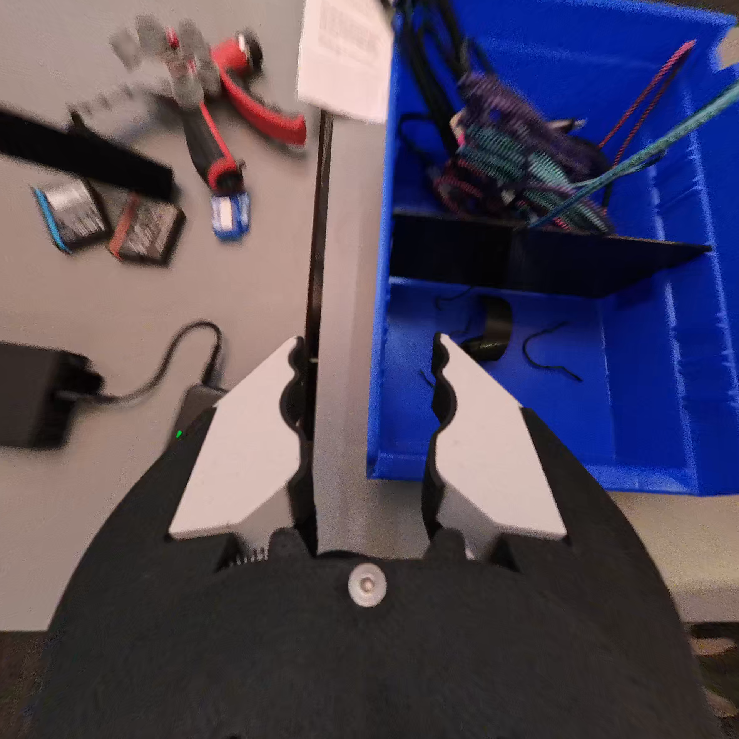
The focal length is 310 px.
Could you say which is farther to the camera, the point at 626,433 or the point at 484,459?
the point at 626,433

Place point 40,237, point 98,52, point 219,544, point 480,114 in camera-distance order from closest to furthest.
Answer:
1. point 219,544
2. point 480,114
3. point 40,237
4. point 98,52

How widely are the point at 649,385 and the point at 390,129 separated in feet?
0.777

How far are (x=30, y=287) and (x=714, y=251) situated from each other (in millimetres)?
488

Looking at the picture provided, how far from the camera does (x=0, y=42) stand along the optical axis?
0.286m

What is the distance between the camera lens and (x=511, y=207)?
0.221 metres

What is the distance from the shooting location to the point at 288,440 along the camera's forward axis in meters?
0.080

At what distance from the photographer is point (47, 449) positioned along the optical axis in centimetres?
22.7

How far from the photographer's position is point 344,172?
27.2cm

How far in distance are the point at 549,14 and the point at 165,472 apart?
1.046 ft

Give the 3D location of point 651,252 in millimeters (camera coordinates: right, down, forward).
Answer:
(178, -74, 196)

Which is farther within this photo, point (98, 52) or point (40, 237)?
point (98, 52)

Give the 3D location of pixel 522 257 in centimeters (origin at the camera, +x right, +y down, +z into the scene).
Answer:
(10.3, -7.6, 20.9)

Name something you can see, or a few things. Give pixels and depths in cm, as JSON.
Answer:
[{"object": "blue plastic bin", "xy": [656, 403], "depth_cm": 21.2}, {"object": "black divider", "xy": [540, 259], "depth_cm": 21.2}]

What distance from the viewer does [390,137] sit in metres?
0.159

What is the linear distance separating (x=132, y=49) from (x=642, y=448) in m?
0.517

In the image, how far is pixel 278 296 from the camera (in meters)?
0.265

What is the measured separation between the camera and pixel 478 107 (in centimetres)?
18.8
